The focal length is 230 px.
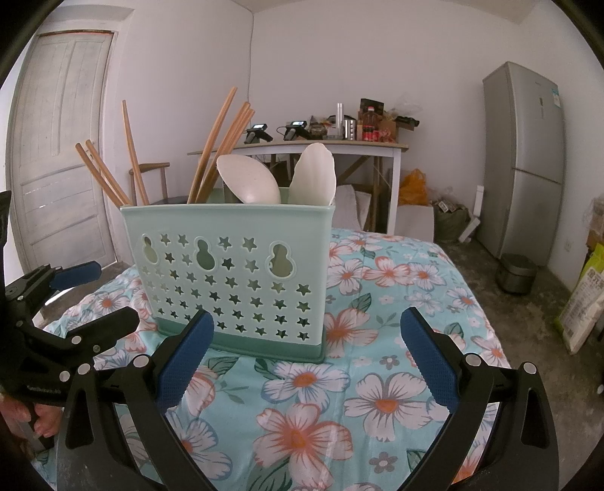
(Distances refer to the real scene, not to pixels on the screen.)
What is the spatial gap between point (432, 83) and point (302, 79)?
131.0cm

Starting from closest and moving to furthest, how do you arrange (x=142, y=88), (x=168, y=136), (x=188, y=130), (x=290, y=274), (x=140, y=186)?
(x=290, y=274) → (x=140, y=186) → (x=142, y=88) → (x=168, y=136) → (x=188, y=130)

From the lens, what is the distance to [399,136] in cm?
184.2

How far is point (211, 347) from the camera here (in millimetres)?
195

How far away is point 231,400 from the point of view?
140 millimetres

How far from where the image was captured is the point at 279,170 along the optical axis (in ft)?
6.651

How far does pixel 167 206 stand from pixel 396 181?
93.2cm

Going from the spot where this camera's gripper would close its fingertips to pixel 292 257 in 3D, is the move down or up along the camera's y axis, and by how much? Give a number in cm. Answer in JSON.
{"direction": "up", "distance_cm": 3.1}

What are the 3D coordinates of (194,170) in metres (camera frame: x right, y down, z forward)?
(-1.012, -0.689, 1.820)

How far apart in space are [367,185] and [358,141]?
978mm

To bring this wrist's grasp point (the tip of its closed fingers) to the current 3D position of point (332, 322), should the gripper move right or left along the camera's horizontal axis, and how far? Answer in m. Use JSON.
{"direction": "right", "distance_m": 0.024}

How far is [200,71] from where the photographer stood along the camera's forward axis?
1.518m

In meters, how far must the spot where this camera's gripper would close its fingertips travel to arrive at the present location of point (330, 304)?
0.136

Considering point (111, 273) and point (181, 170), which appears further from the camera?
point (181, 170)

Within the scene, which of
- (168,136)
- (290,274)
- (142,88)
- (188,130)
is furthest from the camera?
(188,130)

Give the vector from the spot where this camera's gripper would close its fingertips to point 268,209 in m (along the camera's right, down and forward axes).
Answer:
(-0.024, -0.059, 0.006)

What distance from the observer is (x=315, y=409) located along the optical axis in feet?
0.463

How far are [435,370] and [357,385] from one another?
4.61 inches

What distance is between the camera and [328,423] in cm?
13.0

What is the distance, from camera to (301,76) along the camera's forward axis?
1943 millimetres

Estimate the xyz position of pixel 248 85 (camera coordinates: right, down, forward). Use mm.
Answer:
(-697, -1884, 2156)

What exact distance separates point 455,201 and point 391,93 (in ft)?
3.859

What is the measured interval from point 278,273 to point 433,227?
1.791m

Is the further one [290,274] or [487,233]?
[487,233]

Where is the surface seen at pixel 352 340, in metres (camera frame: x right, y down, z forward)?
(0.043, 0.089, 0.209)

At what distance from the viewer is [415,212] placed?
1.641 m

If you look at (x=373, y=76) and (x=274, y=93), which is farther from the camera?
(x=274, y=93)
